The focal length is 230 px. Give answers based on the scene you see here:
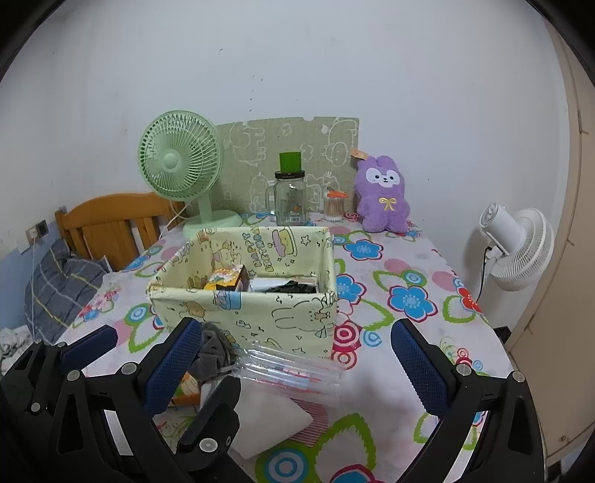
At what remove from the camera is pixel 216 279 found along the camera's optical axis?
30.8 centimetres

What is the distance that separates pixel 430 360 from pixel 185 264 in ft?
0.94

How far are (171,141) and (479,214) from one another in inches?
37.14

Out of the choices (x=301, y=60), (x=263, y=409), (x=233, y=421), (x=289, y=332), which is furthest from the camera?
(x=301, y=60)

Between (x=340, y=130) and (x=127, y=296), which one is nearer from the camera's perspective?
(x=127, y=296)

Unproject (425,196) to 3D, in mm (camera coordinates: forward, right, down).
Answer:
(616, 404, -180)

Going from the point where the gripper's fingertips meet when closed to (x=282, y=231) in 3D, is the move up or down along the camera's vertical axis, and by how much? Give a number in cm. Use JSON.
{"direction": "up", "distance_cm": 6.9}

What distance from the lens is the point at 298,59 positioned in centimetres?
46.0

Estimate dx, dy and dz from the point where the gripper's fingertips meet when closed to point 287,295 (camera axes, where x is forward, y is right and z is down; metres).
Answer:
(0.062, -0.008, -0.002)

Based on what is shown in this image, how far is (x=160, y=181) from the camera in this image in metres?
0.43

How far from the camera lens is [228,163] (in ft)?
2.07

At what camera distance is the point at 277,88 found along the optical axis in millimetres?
510

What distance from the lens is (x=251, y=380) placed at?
189 millimetres

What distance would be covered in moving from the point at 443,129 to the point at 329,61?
386 millimetres

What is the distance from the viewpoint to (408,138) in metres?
0.54

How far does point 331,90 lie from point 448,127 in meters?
0.37

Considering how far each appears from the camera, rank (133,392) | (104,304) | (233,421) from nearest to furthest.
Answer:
1. (133,392)
2. (233,421)
3. (104,304)

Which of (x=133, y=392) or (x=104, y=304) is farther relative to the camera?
(x=104, y=304)

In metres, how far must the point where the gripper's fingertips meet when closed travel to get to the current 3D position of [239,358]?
0.11

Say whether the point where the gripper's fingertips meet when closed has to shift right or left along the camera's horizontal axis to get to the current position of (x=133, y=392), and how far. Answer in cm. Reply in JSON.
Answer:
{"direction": "left", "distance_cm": 5.6}

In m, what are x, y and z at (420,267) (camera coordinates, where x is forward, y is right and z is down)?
(0.386, 0.235, 0.025)

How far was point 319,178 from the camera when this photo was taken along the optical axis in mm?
632

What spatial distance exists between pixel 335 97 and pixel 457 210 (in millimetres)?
525

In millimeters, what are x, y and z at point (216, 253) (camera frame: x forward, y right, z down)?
(345, -124, -1)

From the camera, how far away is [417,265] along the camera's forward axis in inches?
15.53

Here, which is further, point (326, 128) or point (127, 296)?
point (326, 128)

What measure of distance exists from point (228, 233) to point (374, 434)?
0.31 meters
